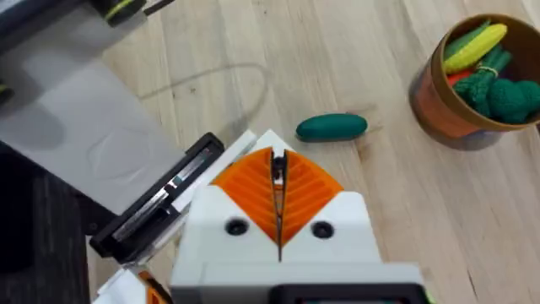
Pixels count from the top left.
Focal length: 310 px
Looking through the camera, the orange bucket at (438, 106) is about 37.0 centimeters away.
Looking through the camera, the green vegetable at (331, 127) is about 39.4 centimeters away.
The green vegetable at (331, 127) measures 3.6 centimeters across.
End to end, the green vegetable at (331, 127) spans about 9.2 centimeters.
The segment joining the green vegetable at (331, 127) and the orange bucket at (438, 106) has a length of 12.8 centimeters.
